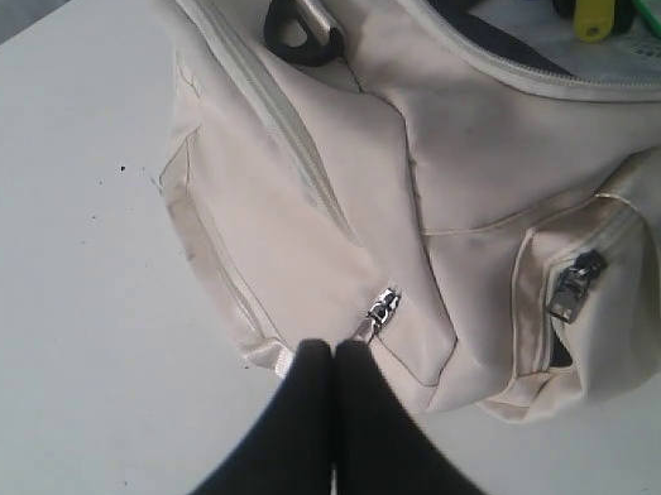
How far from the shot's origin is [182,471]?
1.273 feet

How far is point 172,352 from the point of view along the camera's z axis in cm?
42.6

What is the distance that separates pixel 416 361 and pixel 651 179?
0.443 feet

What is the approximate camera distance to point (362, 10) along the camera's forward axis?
26.7cm

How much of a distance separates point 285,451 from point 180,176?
0.392 m

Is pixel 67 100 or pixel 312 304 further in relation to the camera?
pixel 67 100

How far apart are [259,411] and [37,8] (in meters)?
0.540

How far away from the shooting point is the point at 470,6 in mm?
395

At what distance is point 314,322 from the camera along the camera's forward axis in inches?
13.74

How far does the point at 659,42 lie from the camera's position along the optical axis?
0.356m

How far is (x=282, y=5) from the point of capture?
0.282 meters

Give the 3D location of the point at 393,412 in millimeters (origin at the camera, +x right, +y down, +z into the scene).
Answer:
(9, 23, 90)

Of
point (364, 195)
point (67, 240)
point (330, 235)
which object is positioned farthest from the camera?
point (67, 240)

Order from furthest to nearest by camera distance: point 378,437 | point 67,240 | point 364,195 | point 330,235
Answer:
point 67,240 → point 330,235 → point 364,195 → point 378,437

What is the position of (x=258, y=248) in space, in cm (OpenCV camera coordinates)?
(-4.3, 0.0, 37.4)

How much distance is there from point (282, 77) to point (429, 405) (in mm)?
180

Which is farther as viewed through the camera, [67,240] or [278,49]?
[67,240]

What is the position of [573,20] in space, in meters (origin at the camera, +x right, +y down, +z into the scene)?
(0.149, -0.139, 0.380)

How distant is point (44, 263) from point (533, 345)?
1.224ft

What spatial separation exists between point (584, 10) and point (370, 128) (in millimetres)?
223

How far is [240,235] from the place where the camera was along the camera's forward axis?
0.386 metres

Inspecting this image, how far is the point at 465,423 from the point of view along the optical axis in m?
0.366
